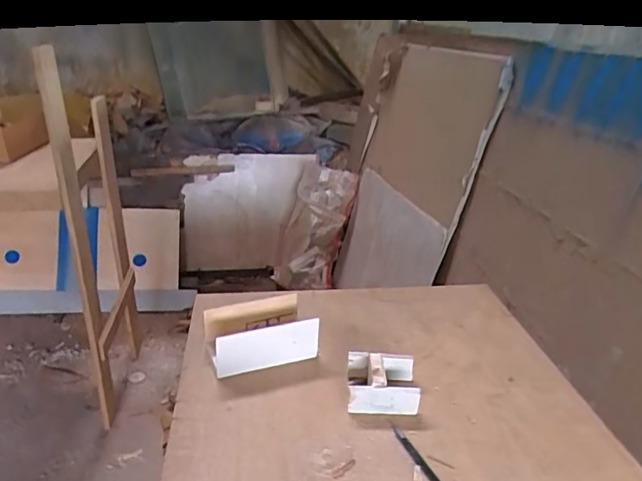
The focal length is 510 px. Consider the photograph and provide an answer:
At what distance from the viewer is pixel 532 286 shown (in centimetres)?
109.9

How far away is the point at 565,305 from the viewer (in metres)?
0.996

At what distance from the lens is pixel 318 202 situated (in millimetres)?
2145

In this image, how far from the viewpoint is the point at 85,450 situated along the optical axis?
1495mm

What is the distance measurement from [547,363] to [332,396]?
1.036 ft

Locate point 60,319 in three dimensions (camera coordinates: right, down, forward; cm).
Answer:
(-102.6, 31.2, 200.4)

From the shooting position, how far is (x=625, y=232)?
2.767ft

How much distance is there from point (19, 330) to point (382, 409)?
1784 mm

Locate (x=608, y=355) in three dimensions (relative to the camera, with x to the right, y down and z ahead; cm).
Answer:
(49.5, 19.9, 87.4)

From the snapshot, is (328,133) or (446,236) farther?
(328,133)

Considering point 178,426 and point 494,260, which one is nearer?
point 178,426

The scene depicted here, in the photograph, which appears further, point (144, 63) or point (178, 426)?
point (144, 63)

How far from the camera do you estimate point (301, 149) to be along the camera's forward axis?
103.00 inches

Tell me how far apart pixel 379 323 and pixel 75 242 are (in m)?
0.905

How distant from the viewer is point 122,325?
1.882m

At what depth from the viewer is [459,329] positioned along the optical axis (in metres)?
0.794

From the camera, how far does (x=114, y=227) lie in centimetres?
180.2

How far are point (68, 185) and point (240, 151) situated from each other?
1.097 m

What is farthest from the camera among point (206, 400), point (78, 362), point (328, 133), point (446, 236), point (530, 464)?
point (328, 133)

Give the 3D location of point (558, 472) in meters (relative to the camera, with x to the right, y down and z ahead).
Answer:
(0.257, 0.251, 0.549)

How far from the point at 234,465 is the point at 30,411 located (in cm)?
139.2

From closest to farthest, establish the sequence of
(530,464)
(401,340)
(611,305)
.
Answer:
(530,464)
(401,340)
(611,305)

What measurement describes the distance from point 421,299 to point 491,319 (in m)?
0.116
